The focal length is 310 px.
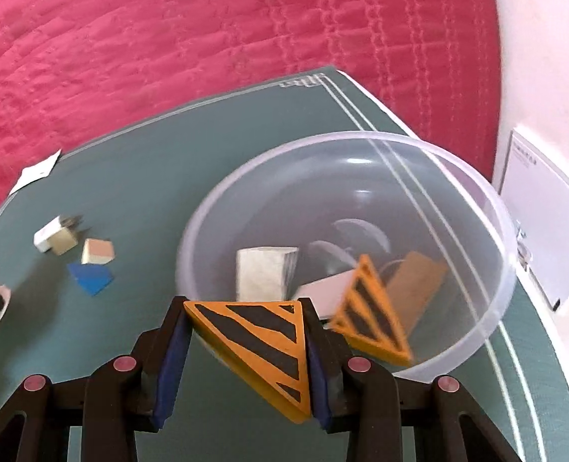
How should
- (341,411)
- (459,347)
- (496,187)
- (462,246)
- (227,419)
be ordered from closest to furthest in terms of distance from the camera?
(341,411)
(459,347)
(227,419)
(462,246)
(496,187)

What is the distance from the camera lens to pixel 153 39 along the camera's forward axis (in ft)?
1.64

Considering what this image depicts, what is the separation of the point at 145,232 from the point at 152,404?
25.0cm

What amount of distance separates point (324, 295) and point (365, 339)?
0.04m

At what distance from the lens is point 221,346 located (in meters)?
0.09

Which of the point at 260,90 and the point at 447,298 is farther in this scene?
the point at 260,90

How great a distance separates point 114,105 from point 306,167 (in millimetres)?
534

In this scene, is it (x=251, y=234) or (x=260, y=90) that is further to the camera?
(x=260, y=90)

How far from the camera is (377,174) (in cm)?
26.8

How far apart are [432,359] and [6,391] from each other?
322 mm

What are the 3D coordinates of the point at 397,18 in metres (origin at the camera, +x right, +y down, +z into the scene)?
(0.260, -0.445, 0.517)

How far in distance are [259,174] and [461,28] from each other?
0.67m

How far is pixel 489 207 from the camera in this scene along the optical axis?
177 mm

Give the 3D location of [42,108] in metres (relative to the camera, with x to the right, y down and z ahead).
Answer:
(-0.565, -0.296, 0.528)

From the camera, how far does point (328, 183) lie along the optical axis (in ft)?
0.89

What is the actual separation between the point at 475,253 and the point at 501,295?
6.5 cm

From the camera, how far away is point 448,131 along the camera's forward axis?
696 mm

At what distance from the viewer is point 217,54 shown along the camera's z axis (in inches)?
21.44

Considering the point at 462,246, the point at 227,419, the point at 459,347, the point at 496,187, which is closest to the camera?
the point at 459,347

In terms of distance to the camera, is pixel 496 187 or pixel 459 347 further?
pixel 496 187

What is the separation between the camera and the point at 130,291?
0.758 ft

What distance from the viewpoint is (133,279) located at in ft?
0.79

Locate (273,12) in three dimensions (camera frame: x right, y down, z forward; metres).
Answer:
(-0.005, -0.427, 0.501)
